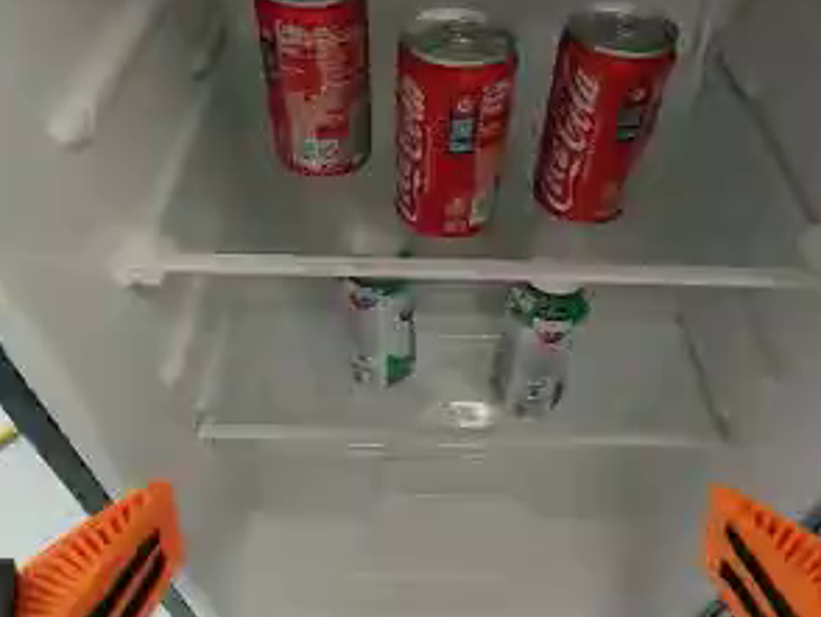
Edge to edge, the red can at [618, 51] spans 5.6 cm.
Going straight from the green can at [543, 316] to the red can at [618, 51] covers 16.8 cm.
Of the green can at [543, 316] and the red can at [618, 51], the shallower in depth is the red can.
